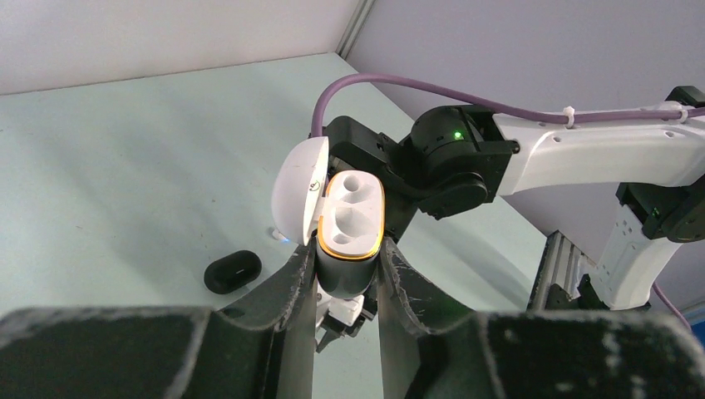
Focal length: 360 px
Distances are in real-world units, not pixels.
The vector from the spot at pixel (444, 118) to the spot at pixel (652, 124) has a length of 17.4 centimetres.
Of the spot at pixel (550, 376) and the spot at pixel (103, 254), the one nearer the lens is the spot at pixel (550, 376).
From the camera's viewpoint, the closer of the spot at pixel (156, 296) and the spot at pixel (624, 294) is the spot at pixel (156, 296).
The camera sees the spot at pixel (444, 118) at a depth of 29.1 centimetres.
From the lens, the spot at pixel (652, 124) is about 29.4 centimetres away.
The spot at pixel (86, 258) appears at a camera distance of 35.5 centimetres.
